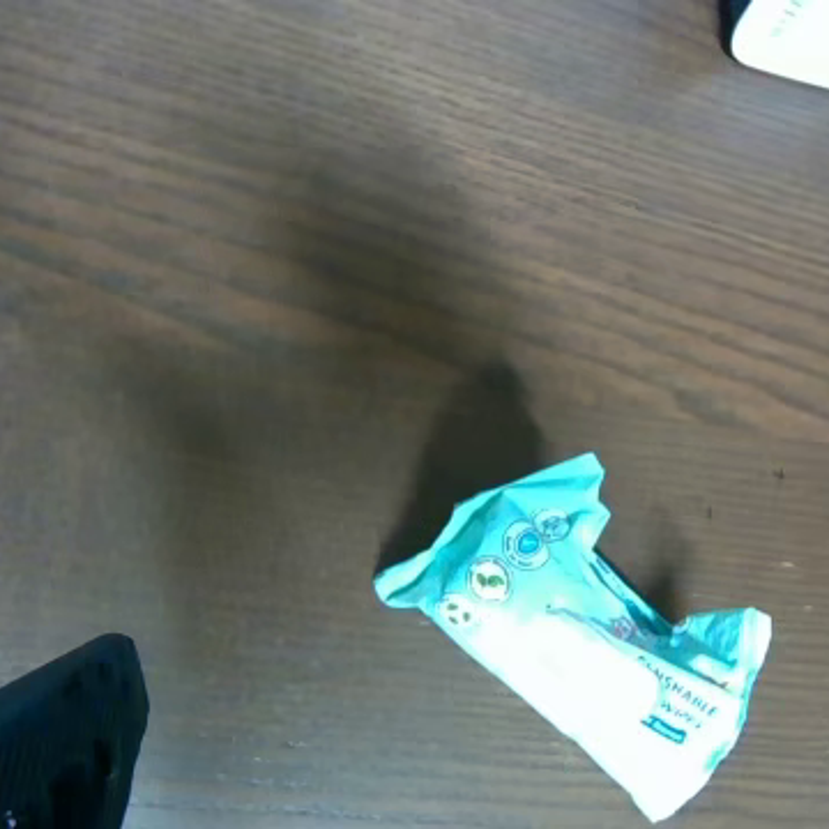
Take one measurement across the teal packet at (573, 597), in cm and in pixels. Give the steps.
Physical size ≈ 10.6 cm
Opposite edges: (460, 505), (738, 732)
Size in the image = √((738 − 460)² + (732 − 505)²) = 359 px
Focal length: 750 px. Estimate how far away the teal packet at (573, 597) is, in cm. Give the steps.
Distance = focal length × physical size ÷ size in the image = 750 × 10.6 ÷ 359 = 22.1 cm
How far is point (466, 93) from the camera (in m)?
0.303
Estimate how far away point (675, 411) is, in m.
0.292
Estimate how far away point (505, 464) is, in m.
0.264
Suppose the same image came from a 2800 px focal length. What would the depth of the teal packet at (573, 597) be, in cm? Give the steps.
Distance = focal length × physical size ÷ size in the image = 2800 × 10.6 ÷ 359 = 82.7 cm
